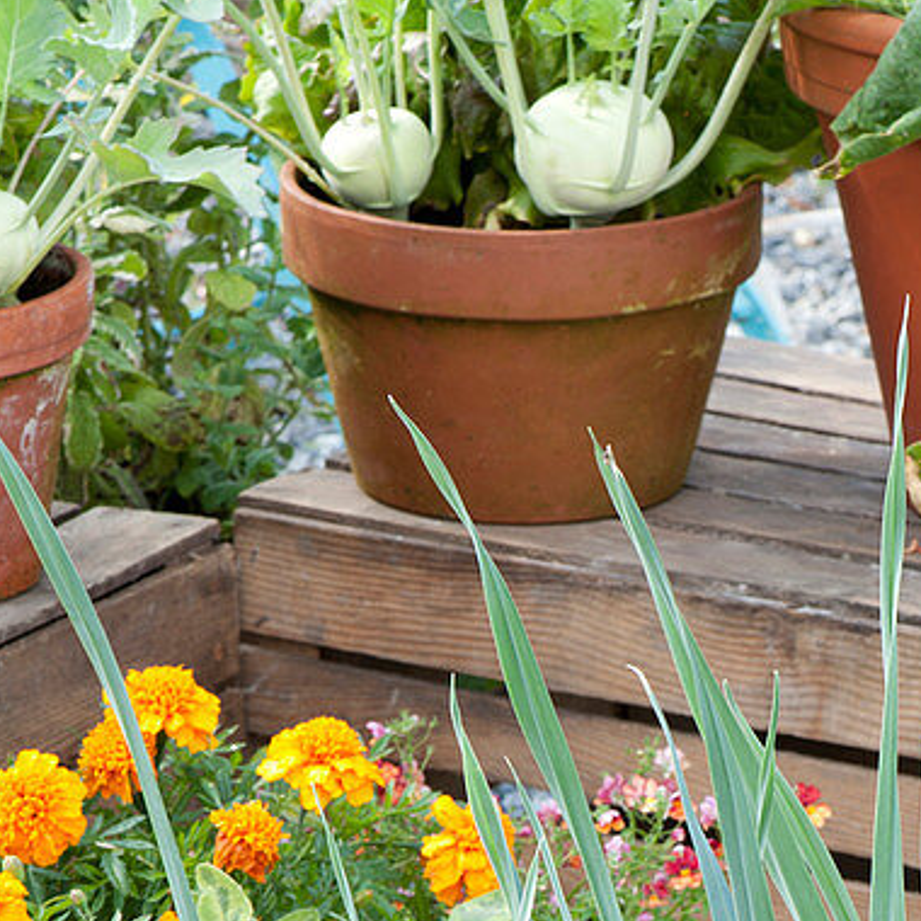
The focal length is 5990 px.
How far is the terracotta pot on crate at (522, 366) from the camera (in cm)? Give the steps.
Edges: (283, 252), (760, 252)
Real size ≈ 23.3 cm
Size in the image = 760 − 283 = 477 px
Depth = focal length × real size ÷ size in the image = 5990 × 23.3 ÷ 477 = 292.6 cm
